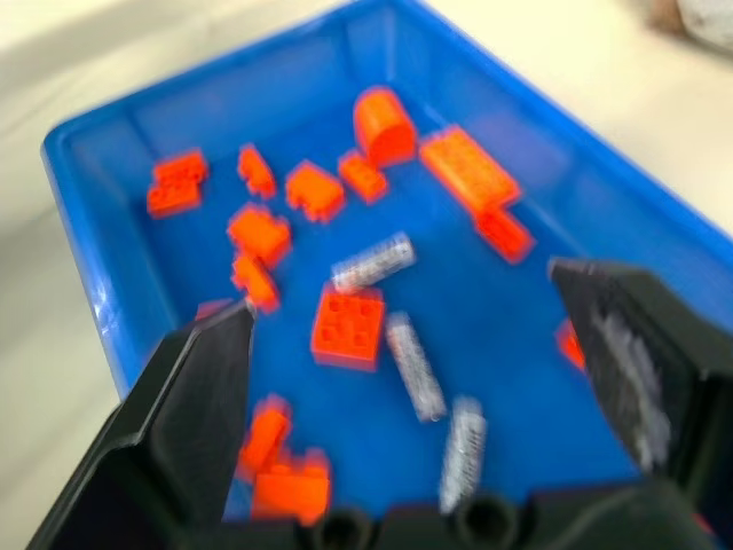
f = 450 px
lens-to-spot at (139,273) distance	8.8 in
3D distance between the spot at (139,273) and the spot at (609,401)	8.4 in
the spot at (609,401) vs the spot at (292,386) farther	the spot at (292,386)
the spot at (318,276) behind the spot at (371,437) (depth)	1.6 in
